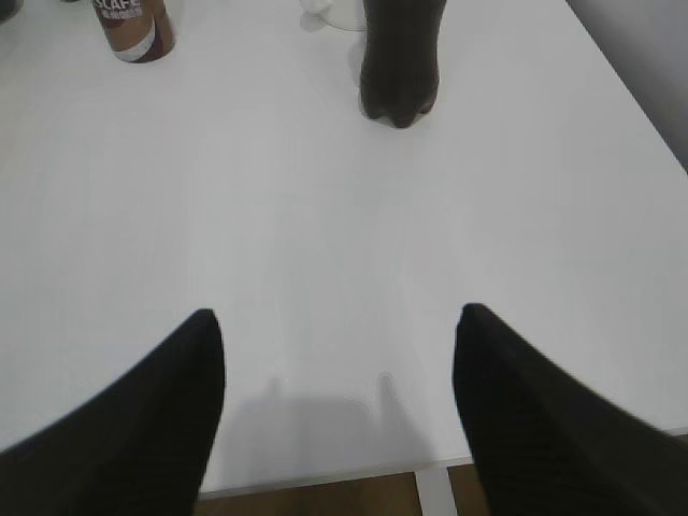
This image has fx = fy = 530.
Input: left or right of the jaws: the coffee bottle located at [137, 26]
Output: Left, no doubt.
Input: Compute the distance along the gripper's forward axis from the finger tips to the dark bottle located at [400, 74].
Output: Still 27.9 centimeters.
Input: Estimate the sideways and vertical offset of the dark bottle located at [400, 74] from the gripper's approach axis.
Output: To line the gripper up with the dark bottle located at [400, 74] in its own frame, it should move 4.6 centimeters right and 2.5 centimeters up.
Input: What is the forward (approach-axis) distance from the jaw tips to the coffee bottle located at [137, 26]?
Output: That'd be 34.7 centimeters.
